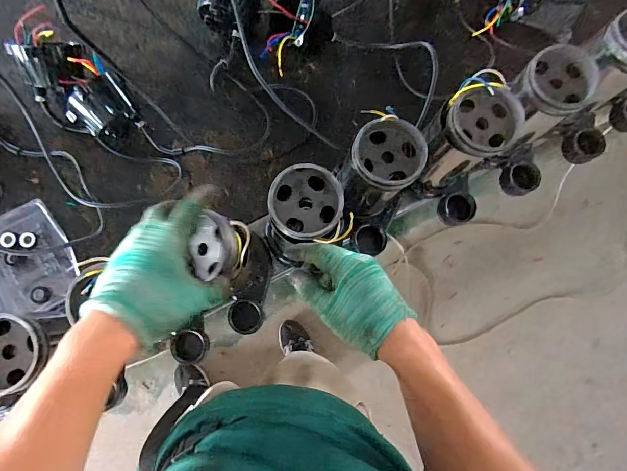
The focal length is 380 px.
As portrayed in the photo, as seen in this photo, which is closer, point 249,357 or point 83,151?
point 83,151

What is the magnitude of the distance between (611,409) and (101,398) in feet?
5.680

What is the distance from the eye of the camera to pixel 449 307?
1417 mm

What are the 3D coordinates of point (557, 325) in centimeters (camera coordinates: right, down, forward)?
(86.9, 32.3, 136.4)

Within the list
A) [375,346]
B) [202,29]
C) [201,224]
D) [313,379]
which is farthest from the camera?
[202,29]

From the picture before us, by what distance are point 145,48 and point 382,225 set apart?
1.715 feet

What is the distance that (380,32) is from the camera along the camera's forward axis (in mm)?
699

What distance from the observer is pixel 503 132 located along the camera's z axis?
19.77 inches

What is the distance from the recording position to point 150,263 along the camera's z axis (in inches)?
13.45

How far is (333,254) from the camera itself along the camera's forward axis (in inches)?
14.96

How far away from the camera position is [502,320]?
140.3 centimetres

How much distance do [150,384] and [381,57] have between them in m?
1.261

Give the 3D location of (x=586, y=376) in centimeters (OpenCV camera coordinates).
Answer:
(97.1, 50.3, 135.2)

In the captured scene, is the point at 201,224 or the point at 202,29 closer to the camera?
the point at 201,224

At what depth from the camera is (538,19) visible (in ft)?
2.360

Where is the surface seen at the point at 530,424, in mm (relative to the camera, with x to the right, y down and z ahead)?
(810, 710, 1404)

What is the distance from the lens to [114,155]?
642 mm

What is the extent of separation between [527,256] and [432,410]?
1.182 m

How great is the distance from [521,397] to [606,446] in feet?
1.130

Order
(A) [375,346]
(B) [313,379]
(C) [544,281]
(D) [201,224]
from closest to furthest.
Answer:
1. (A) [375,346]
2. (D) [201,224]
3. (B) [313,379]
4. (C) [544,281]

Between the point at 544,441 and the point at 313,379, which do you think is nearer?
the point at 313,379

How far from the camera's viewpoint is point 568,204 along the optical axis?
142.2cm

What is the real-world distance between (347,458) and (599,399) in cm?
151.6
